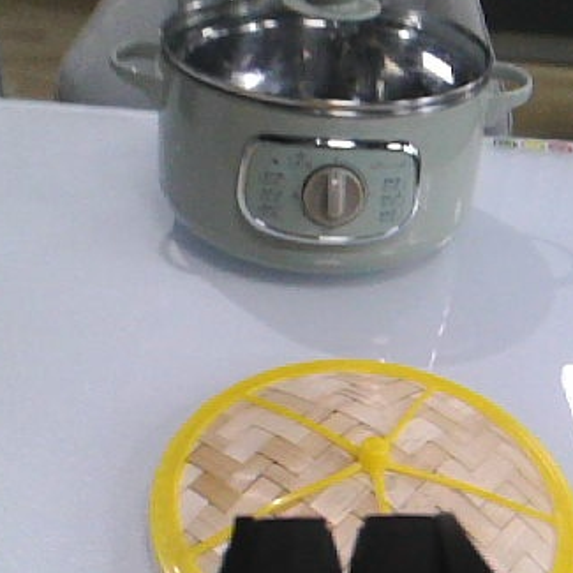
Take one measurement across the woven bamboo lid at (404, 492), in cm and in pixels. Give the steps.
Actual span ~ 21.8 cm
Edge pixels: (154, 489), (572, 495)
Span in the image = sqrt((572 - 154)**2 + (495 - 489)**2) = 418 px
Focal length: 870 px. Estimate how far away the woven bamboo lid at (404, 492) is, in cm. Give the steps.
Distance = focal length * actual span / span in the image = 870 * 21.8 / 418 = 45.4 cm
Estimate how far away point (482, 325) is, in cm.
61.2
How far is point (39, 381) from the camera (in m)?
0.521
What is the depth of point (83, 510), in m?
0.447
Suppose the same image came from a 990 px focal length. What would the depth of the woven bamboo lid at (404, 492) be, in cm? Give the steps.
Distance = focal length * actual span / span in the image = 990 * 21.8 / 418 = 51.6 cm
